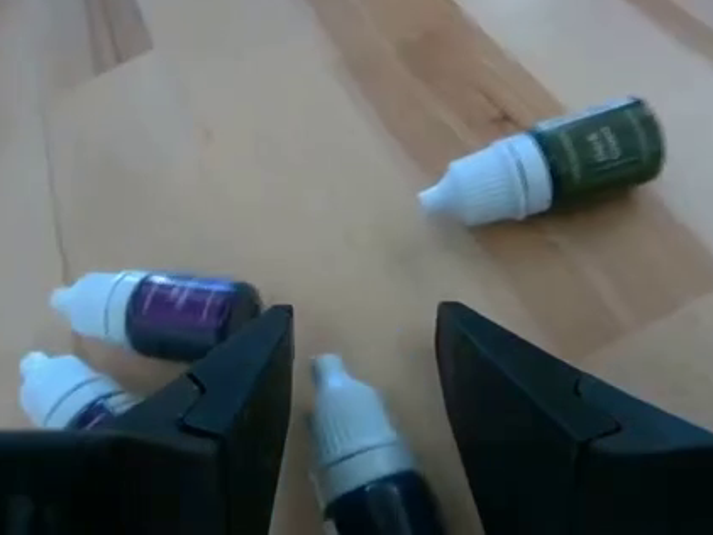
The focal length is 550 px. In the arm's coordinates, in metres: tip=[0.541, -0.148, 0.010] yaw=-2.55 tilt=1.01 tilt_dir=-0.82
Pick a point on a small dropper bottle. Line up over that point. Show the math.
Small dropper bottle: at (349, 451)
Going straight down, the gripper lands at: (374, 344)
Error right in the picture ≈ -0.004 m
Error up in the picture ≈ -0.024 m
Picture right, in the arm's axes = (cos(yaw), sin(yaw)) = (cos(-2.55), sin(-2.55)) = (-0.830, -0.558)
Picture up, in the arm's axes = (-sin(yaw), cos(yaw)) = (0.558, -0.830)
Move = error right × picture right + error up × picture up = -0.004 × (-0.830, -0.558) + (-0.024) × (0.558, -0.830) = (-0.010, 0.022) m
Goal = tip + move = (0.541, -0.148) + (-0.010, 0.022) = (0.531, -0.126) m
Length of the move = √((-0.010)² + 0.022²) = 0.024 m
Lined up to begin with (within 0.02 m)? 0.024 ≥ 0.02, so no
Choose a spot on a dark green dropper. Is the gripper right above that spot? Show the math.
Dark green dropper: at (556, 165)
Going straight down, the gripper lands at: (374, 344)
Error right in the picture ≈ 0.040 m
Error up in the picture ≈ 0.026 m
Picture right, in the arm's axes = (cos(yaw), sin(yaw)) = (cos(-2.55), sin(-2.55)) = (-0.830, -0.558)
Picture up, in the arm's axes = (-sin(yaw), cos(yaw)) = (0.558, -0.830)
Move = error right × picture right + error up × picture up = 0.040 × (-0.830, -0.558) + 0.026 × (0.558, -0.830) = (-0.019, -0.044) m
Goal = tip + move = (0.541, -0.148) + (-0.019, -0.044) = (0.522, -0.192) m
Length of the move = √((-0.019)² + (-0.044)²) = 0.048 m
Lined up (within 0.02 m)? 0.048 ≥ 0.02, so no
